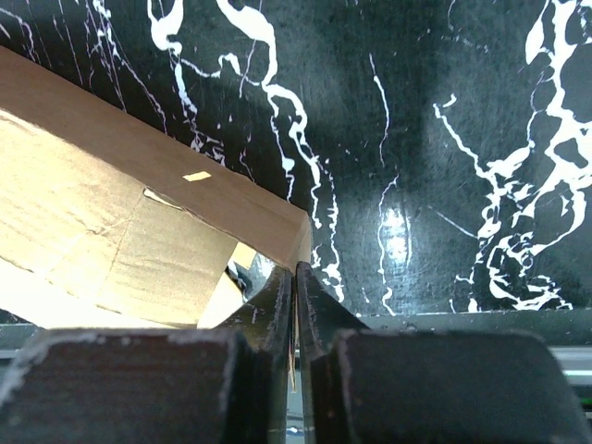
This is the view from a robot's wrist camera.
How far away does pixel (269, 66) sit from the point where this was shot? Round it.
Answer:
18 cm, roughly.
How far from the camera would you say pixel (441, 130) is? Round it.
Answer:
Somewhere near 18 cm.
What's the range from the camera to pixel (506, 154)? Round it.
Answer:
Around 18 cm.
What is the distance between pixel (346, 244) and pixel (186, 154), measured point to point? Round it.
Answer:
Roughly 10 cm in a straight line.
